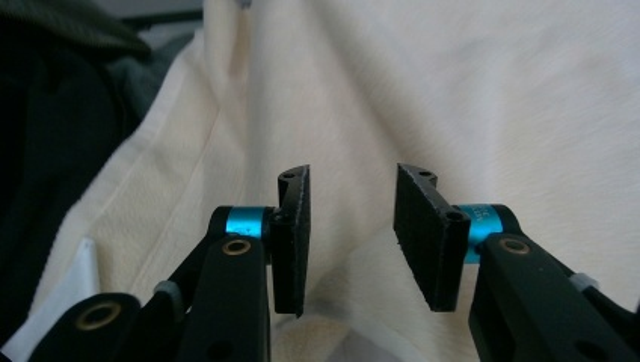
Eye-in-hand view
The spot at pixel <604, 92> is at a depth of 0.187 m.
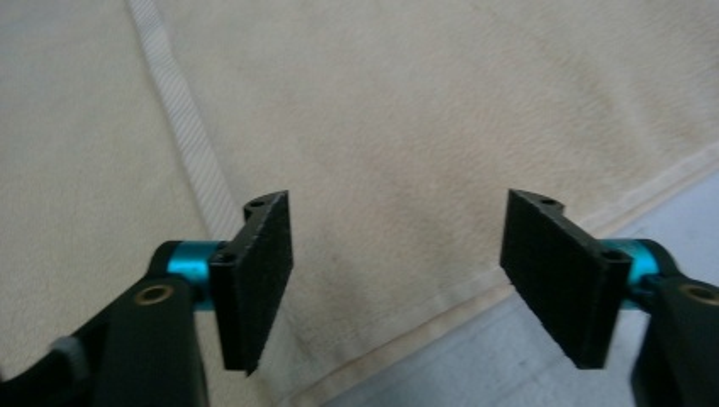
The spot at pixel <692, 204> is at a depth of 0.147 m.
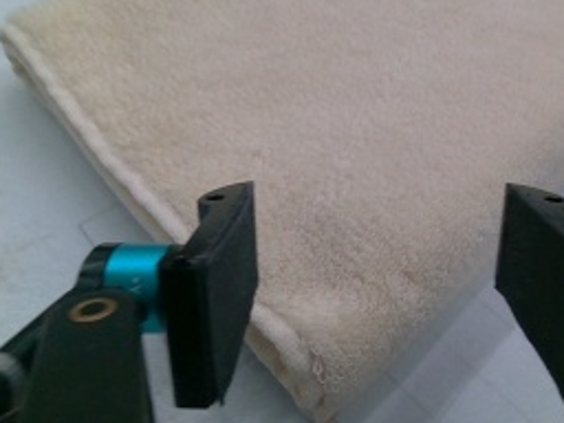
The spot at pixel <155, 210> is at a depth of 0.133 m.
